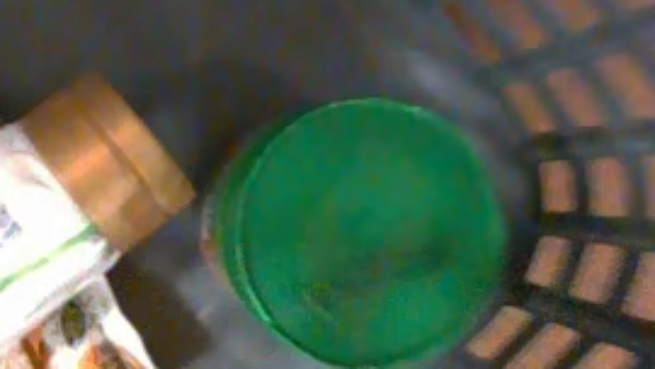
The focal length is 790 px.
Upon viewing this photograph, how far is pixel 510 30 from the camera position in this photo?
0.797ft

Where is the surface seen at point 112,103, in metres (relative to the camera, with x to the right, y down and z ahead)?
(-0.055, -0.021, 0.197)

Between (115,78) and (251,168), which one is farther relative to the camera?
(115,78)

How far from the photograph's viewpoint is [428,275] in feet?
0.633

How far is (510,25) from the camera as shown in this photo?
0.242 metres

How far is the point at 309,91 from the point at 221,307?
0.258 ft

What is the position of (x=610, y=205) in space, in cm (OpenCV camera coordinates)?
(8.2, 0.6, 24.4)

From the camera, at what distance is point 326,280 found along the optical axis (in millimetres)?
188

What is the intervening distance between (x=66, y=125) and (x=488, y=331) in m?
0.153

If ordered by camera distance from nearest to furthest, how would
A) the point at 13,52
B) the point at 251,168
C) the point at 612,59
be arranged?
the point at 251,168, the point at 612,59, the point at 13,52

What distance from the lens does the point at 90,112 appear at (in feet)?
0.639

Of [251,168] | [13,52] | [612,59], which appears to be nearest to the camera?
[251,168]

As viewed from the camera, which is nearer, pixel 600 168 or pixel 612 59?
pixel 612 59

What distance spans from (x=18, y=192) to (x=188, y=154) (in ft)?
0.250

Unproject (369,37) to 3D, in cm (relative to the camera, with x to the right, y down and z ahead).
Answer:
(1.4, -5.0, 27.4)

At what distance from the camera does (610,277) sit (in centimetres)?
23.7

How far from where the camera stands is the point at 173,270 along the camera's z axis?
0.258 m

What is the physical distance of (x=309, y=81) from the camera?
0.883 ft

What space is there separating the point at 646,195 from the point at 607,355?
0.046 metres

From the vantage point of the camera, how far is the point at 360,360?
18.8cm

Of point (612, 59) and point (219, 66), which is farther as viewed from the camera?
point (219, 66)

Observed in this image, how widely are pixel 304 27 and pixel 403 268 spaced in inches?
4.30

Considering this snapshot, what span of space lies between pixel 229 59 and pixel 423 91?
68 millimetres
